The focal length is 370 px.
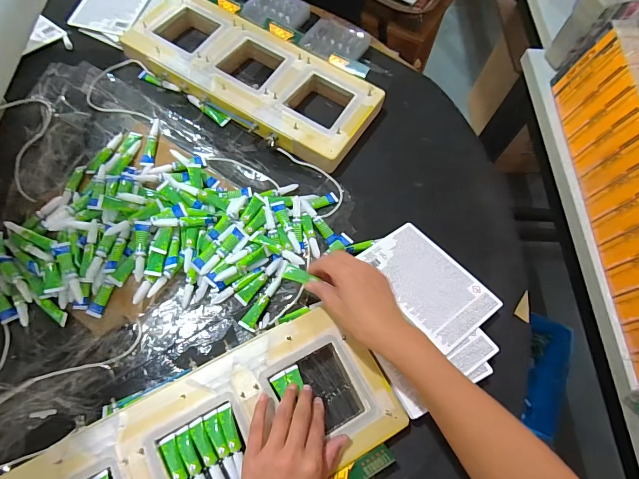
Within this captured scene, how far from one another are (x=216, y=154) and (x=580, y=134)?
0.581 metres

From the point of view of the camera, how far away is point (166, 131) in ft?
1.897

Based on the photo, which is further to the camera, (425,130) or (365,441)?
(425,130)

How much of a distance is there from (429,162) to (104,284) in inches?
19.96

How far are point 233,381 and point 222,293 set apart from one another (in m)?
0.124

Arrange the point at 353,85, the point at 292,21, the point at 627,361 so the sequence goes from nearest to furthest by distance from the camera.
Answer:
the point at 627,361, the point at 353,85, the point at 292,21

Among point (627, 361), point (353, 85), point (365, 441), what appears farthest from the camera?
point (353, 85)

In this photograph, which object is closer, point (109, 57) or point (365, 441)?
point (365, 441)

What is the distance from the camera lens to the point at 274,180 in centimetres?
56.7

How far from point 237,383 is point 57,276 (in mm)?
276

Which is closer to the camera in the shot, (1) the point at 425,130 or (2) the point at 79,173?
(2) the point at 79,173

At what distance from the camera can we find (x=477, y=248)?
0.527 m

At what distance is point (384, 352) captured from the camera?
0.354 meters

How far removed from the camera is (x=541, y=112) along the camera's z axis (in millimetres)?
684

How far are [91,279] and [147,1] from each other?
0.536m

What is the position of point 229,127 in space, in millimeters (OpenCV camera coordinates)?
(-148, -180, 604)

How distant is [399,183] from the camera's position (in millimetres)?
593

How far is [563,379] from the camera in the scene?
1.196 metres

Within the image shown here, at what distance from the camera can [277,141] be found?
580 millimetres

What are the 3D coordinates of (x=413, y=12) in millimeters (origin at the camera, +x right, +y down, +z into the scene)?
(238, -577, 994)

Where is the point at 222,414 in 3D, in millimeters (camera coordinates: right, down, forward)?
(-110, 196, 392)

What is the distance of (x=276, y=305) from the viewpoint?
485 millimetres

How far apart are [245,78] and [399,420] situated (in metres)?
0.587
